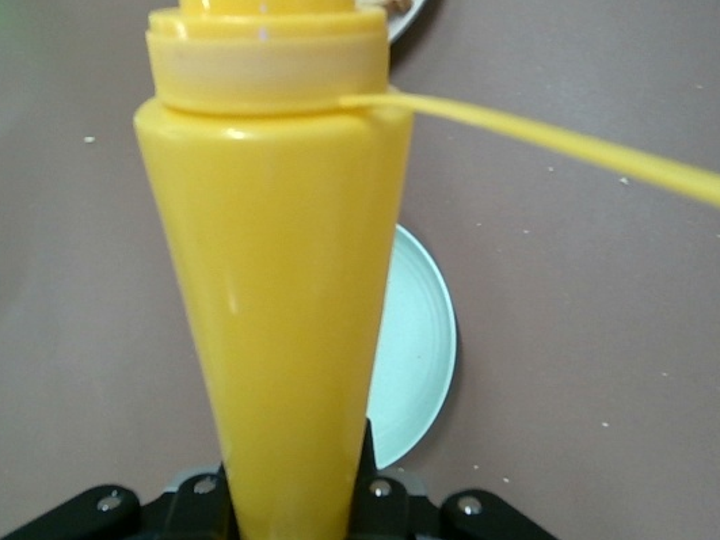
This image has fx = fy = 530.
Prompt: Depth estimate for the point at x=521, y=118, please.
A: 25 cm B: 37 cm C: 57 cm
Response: B

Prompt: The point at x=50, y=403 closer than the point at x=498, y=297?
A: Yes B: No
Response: B

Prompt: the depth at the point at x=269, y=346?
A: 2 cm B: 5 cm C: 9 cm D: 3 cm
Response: C

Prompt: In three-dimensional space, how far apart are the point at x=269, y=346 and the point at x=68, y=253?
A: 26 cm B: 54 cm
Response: B

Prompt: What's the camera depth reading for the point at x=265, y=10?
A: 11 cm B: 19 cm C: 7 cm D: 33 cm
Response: C

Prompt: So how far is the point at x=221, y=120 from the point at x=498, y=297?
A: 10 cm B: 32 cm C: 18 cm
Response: B

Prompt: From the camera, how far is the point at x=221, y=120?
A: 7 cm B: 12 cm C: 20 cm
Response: A

